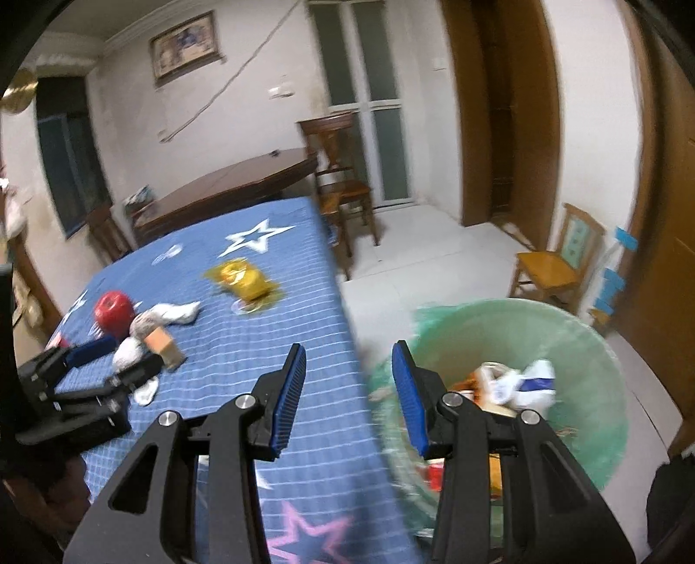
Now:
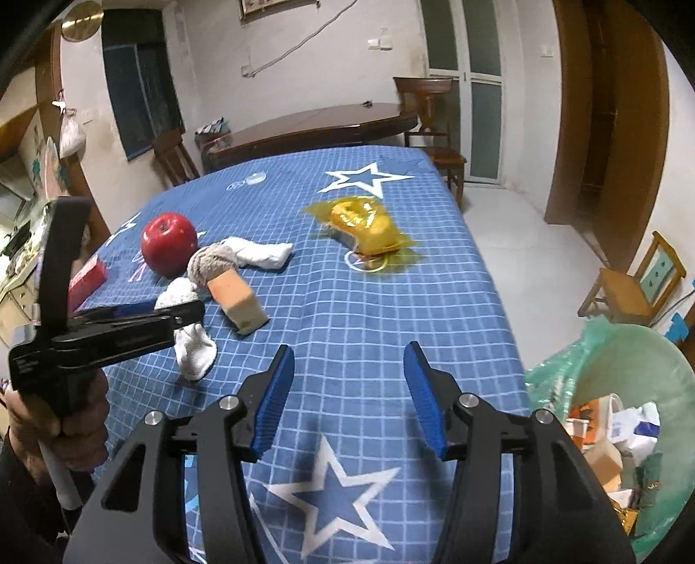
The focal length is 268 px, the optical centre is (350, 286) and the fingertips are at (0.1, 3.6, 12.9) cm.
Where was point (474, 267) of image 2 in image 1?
[324, 292]
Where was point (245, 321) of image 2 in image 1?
[172, 360]
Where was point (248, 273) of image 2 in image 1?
[173, 328]
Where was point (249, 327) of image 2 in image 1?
[175, 363]
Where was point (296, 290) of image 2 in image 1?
[203, 334]
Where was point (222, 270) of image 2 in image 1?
[153, 329]
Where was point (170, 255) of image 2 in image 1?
[117, 324]
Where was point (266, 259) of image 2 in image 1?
[181, 317]
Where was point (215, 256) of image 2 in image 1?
[147, 320]
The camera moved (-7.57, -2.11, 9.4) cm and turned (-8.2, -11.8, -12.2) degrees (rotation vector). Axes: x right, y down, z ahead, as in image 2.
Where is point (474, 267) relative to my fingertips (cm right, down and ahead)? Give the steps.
Same point in image 1: (324, 292)
Lens distortion: too large to triangulate
Estimated depth ≈ 22.8 cm
Right of the camera ≈ 11.4 cm
Down from the camera ≈ -1.8 cm
Offset = (right, down, depth) − fingertips = (11.4, -1.8, 22.8) − (0.1, 3.6, 12.9) = (11.3, -5.4, 9.9) cm
If I closed now, would that point be between the fingertips? no
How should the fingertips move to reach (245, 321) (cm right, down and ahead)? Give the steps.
Same point in image 1: (172, 360)
Lens distortion: too large to triangulate
Estimated depth ≈ 19.7 cm
Right of the camera ≈ -8.2 cm
Down from the camera ≈ 2.8 cm
Offset = (right, down, depth) − fingertips = (-8.2, 2.8, 19.7) − (0.1, 3.6, 12.9) = (-8.3, -0.8, 6.8) cm
If I closed now, would that point be between the fingertips? no
